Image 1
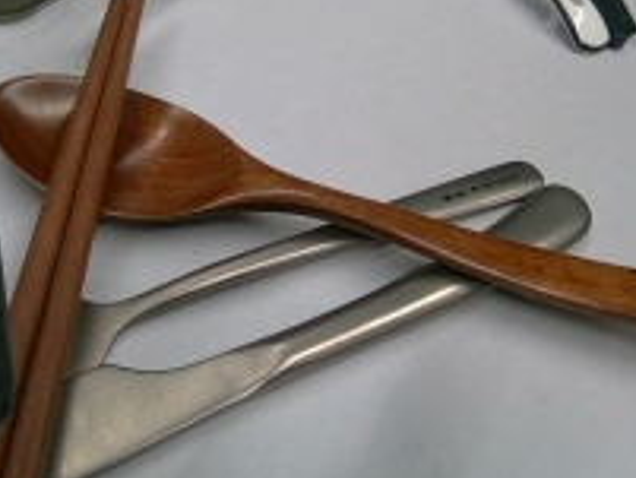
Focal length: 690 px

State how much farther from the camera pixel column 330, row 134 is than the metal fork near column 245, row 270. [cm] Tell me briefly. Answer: About 4.2cm.
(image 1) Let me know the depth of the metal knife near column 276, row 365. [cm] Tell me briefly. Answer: About 15.1cm.
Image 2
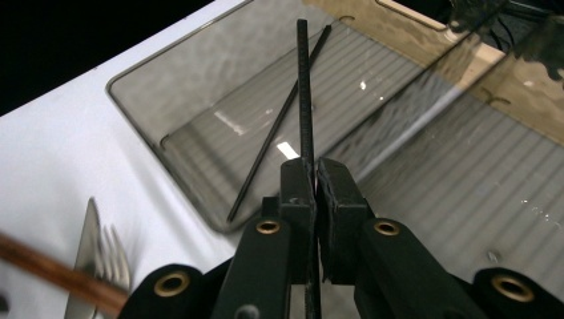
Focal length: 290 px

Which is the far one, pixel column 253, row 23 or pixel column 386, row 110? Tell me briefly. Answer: Pixel column 253, row 23.
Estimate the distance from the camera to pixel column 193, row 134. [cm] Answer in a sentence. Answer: I'd say 27.2cm.
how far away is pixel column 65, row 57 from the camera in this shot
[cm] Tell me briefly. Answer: About 36.6cm from the camera.
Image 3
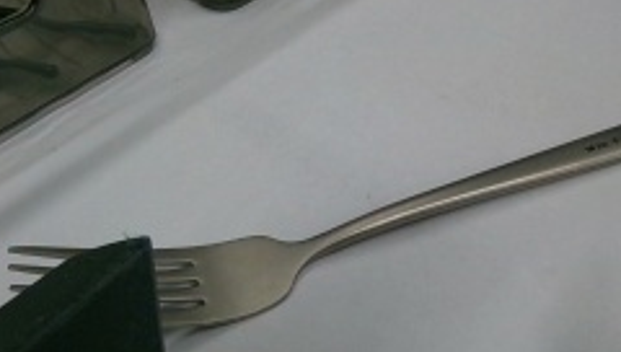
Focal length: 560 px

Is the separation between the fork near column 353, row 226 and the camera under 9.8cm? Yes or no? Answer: No.
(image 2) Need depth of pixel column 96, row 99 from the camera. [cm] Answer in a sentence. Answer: It's roughly 31.6cm from the lens.
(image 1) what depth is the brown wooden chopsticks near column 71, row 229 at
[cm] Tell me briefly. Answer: Roughly 14.9cm.
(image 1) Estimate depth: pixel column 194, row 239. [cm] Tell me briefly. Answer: 17.2cm or so.
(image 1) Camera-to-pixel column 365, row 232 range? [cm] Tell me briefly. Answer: Looks like 17.1cm.
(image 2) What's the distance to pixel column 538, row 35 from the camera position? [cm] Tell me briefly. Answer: Depth: 19.5cm.
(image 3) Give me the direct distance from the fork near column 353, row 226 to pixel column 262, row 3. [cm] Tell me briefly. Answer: Estimated: 11.8cm.
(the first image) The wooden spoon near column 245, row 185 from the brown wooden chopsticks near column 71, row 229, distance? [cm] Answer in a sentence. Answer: I get 4.3cm.
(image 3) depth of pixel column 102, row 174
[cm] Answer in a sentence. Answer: It's about 17.5cm away.
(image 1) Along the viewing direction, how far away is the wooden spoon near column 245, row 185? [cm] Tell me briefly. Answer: Approximately 17.0cm.
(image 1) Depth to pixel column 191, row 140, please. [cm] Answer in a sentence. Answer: Pixel column 191, row 140 sits about 17.6cm away.
